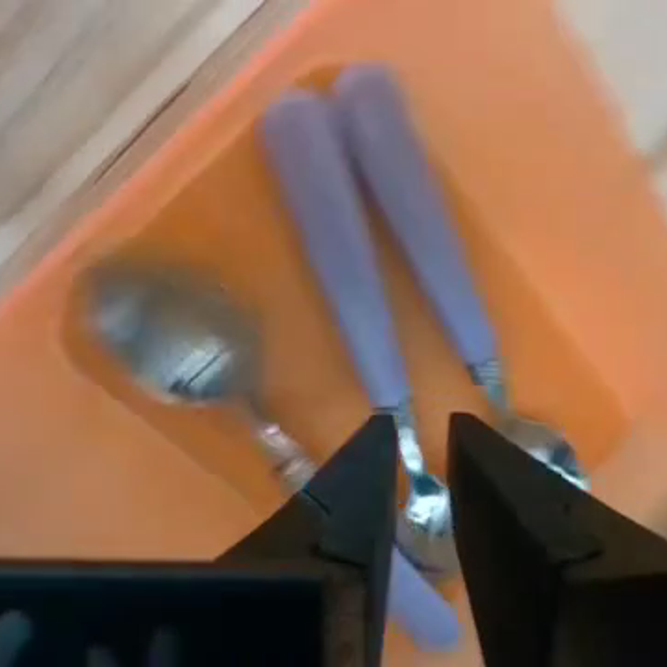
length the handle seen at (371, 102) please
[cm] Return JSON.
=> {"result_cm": 8.5}
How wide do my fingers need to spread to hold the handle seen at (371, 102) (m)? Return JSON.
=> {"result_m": 0.016}
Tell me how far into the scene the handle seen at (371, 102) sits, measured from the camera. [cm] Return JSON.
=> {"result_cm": 14.3}
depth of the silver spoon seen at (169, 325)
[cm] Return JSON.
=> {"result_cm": 14.4}
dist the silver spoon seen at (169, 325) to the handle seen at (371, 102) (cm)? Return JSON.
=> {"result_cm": 7.2}
